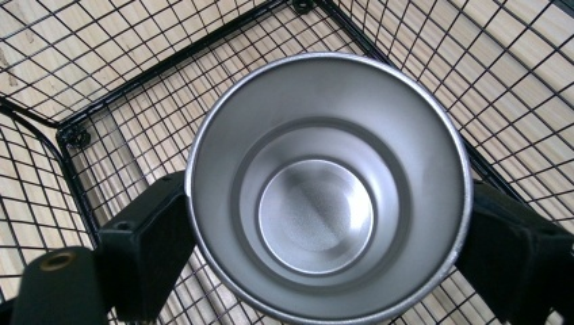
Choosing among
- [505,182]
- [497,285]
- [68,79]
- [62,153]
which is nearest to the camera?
[497,285]

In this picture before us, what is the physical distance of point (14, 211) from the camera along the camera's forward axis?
183 mm

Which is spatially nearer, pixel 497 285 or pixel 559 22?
pixel 497 285

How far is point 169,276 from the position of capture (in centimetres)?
7.1

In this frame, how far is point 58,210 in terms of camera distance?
181 millimetres

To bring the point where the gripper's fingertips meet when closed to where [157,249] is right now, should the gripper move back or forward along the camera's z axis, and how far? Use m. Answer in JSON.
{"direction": "back", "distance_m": 0.048}

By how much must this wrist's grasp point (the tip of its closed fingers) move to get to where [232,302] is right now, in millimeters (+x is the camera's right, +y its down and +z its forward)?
(-38, 68, 44)

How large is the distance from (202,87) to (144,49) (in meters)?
0.060

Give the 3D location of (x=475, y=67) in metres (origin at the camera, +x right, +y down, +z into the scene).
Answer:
(0.123, -0.062, 0.189)

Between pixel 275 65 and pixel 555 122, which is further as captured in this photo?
pixel 555 122

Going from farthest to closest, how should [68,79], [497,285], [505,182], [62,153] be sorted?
[68,79] → [62,153] → [505,182] → [497,285]

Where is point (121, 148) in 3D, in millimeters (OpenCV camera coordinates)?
(-106, -9, 188)

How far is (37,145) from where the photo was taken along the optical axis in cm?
19.7

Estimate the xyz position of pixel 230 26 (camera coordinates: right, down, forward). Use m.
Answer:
(-0.040, -0.097, 0.208)

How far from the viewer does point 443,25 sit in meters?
0.201

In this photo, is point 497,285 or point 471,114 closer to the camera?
point 497,285

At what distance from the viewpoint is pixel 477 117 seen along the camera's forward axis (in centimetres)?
17.1

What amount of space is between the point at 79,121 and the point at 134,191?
0.064m

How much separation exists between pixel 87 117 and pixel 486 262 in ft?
0.737

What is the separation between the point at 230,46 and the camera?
8.06 inches

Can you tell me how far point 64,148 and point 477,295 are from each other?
9.99 inches

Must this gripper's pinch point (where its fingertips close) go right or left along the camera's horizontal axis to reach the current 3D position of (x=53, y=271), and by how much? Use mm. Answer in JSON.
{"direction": "left", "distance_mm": 50}

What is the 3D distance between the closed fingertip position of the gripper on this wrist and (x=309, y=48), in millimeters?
125

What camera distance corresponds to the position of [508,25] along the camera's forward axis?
19.7cm

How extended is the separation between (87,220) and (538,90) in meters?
0.285

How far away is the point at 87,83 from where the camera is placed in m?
0.210

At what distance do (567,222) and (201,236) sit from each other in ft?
0.636
